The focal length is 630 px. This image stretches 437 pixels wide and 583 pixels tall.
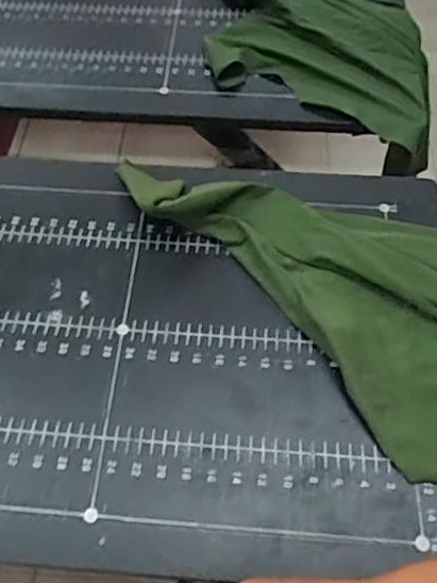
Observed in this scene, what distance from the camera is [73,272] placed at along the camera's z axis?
604 millimetres

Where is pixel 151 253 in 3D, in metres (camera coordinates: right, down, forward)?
(-0.066, -0.037, 0.620)

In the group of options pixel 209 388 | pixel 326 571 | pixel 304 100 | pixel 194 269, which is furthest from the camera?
pixel 304 100

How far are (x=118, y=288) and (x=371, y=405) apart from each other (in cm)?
24.9

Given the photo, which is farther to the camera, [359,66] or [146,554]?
[359,66]

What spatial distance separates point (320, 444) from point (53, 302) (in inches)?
10.57

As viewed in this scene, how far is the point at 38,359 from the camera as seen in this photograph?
563 millimetres

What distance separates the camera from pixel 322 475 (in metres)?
0.512

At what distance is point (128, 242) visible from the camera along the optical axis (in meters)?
0.623

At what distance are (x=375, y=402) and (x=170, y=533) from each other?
18.9 centimetres

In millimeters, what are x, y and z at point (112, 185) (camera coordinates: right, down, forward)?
(-110, -110, 643)

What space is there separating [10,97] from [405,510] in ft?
1.947

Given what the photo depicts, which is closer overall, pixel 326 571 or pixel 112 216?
pixel 326 571

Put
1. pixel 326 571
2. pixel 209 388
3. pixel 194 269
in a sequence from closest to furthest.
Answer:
pixel 326 571 < pixel 209 388 < pixel 194 269

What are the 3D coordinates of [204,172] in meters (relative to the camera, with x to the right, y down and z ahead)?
(-0.014, -0.124, 0.653)

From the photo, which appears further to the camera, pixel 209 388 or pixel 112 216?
pixel 112 216

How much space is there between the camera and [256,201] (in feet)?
2.005

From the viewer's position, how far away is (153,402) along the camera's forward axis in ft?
1.770

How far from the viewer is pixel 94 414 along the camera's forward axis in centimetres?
53.4

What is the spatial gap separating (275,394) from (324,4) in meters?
0.520

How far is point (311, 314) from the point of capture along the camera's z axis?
0.571 meters

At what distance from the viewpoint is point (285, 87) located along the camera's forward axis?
28.35 inches

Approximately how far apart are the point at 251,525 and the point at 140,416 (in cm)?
12.1
